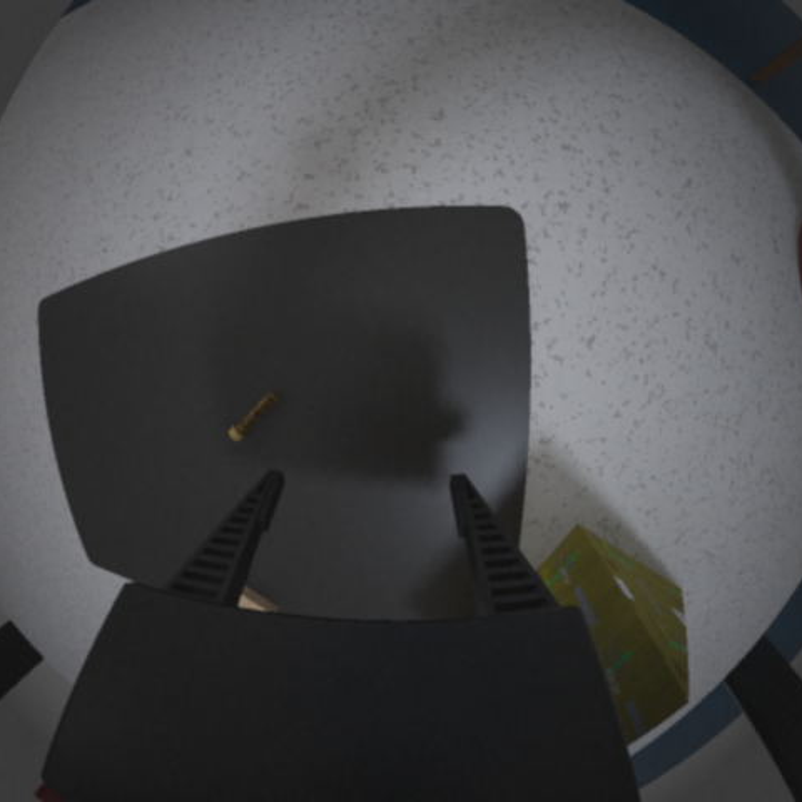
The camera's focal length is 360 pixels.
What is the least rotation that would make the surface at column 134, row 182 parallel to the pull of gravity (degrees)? 90°
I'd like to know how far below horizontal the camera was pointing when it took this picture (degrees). 78°
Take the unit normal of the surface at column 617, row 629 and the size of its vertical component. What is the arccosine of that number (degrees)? 90°
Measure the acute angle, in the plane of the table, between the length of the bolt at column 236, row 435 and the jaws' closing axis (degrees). 41°
